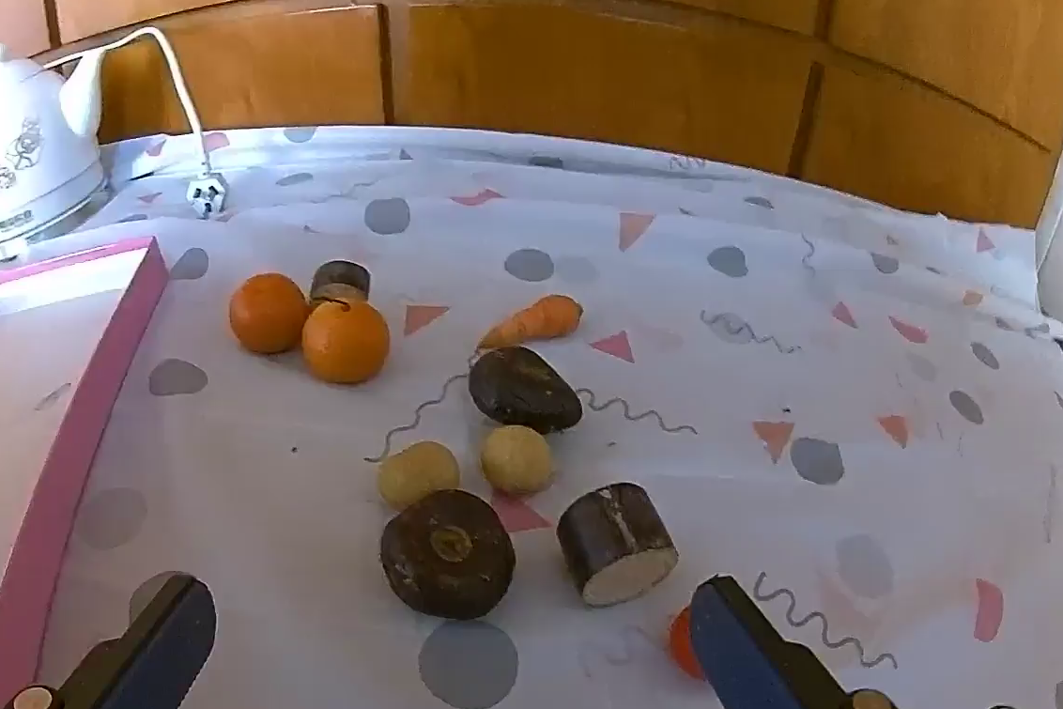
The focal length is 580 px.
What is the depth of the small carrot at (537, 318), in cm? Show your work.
True size ≈ 4.6 cm
Opposite edges: (494, 326), (581, 311)
Size in the image = sqrt((581 - 494)^2 + (326 - 311)^2) = 88 px
Depth = focal length * true size / size in the image = 580 * 4.6 / 88 = 30.3 cm
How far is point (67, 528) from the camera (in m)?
0.186
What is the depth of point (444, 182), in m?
0.427
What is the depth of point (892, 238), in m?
0.407
